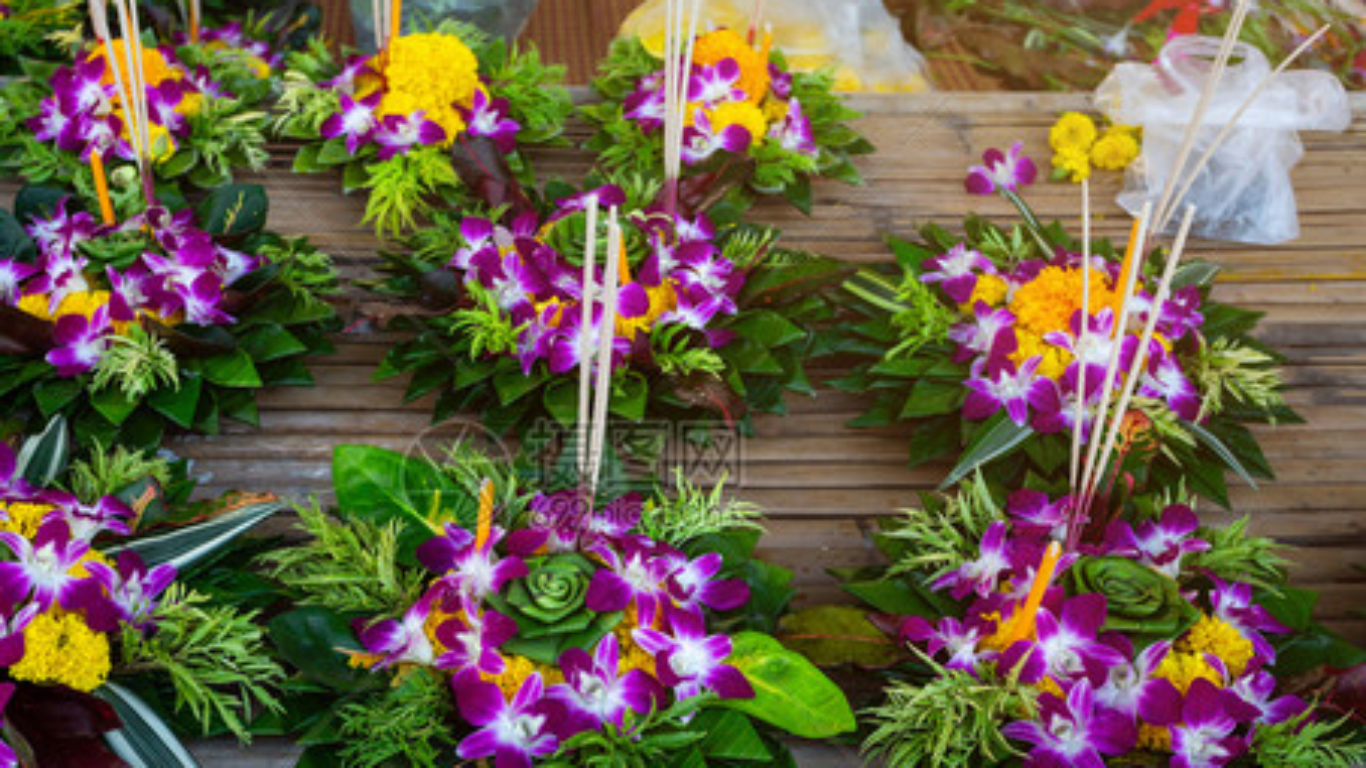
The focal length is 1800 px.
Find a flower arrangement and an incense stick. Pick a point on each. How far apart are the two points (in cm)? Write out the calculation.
Flower arrangement: pixel (542, 675), depth ≈ 76.5 cm
Incense stick: pixel (1083, 325), depth ≈ 88.2 cm
Gap across the image ≈ 30.8 cm
Depth gap = 88.2 − 76.5 = 11.7 cm
Straight-line distance = √(gap across the image² + depth gap²) = √(30.8² + 11.7²) = 32.9 cm
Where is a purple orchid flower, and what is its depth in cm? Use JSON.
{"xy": [1071, 739], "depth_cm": 77.2}
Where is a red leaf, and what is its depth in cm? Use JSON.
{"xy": [77, 766], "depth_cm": 75.2}
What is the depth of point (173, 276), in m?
0.966
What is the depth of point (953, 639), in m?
0.808
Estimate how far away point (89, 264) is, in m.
0.972
